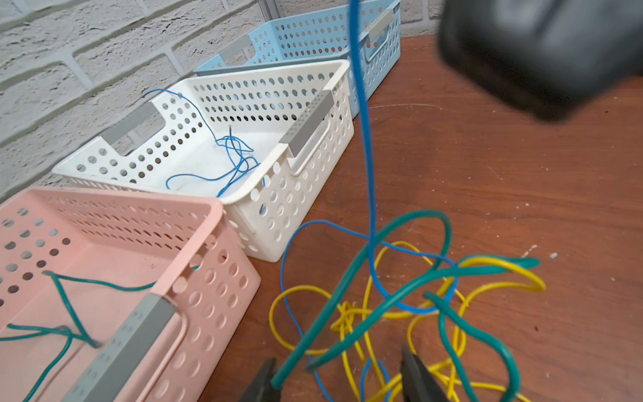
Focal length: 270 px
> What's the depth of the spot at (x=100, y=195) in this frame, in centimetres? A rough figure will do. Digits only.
25
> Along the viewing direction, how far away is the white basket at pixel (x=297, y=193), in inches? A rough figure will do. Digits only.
10
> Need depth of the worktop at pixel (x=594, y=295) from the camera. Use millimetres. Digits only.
150
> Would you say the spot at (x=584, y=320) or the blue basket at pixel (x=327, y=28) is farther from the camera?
blue basket at pixel (x=327, y=28)
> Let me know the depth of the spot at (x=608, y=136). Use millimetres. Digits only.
224
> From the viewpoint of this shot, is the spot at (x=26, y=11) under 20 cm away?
no
